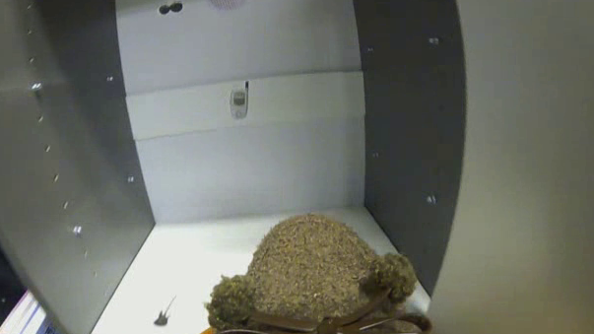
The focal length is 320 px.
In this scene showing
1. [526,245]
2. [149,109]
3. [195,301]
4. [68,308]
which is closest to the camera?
[526,245]

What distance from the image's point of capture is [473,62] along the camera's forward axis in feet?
0.633

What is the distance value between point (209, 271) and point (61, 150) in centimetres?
23.2

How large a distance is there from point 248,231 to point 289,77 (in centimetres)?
26.3

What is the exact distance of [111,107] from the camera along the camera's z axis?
36.5cm

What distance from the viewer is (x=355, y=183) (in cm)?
51.2

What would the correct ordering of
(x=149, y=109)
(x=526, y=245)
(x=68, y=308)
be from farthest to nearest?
(x=149, y=109), (x=68, y=308), (x=526, y=245)

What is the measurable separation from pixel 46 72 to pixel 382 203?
43.4 centimetres

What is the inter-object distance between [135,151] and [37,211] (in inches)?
10.01

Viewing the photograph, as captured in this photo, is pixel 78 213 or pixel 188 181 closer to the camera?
pixel 78 213

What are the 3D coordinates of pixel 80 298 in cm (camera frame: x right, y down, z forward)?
(-20.1, 14.3, 23.1)

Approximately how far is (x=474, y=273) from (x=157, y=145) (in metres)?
0.443

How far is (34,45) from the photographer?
194mm

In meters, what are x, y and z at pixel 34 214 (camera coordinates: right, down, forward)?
(-0.206, 0.041, 0.192)

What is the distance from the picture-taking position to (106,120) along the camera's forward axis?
35.1 centimetres

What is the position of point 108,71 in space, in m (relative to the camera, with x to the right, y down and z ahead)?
(-0.244, -0.150, 0.359)

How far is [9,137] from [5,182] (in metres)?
0.040

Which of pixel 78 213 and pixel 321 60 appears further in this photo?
pixel 321 60

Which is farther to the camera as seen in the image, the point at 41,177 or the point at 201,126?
the point at 201,126

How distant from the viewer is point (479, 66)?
0.614 feet

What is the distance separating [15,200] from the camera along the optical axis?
0.556ft

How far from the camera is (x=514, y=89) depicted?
0.156 m

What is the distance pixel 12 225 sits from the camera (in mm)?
161
